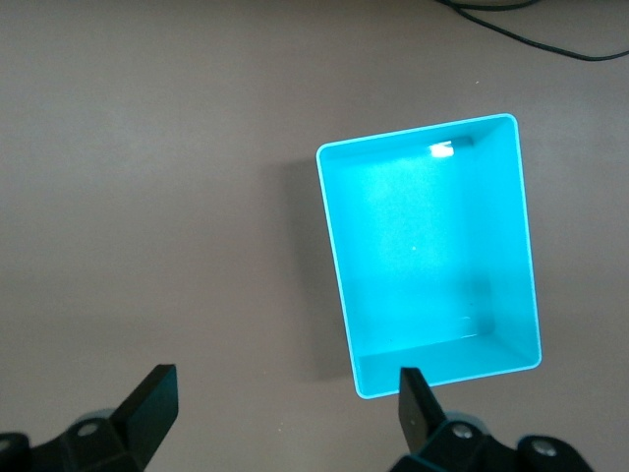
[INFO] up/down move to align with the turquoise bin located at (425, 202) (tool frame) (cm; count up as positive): 6.6
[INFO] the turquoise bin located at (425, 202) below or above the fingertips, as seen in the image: above
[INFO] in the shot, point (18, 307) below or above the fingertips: above
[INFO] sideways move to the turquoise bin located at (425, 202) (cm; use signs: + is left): -17.1
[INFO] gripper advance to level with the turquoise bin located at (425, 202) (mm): 396
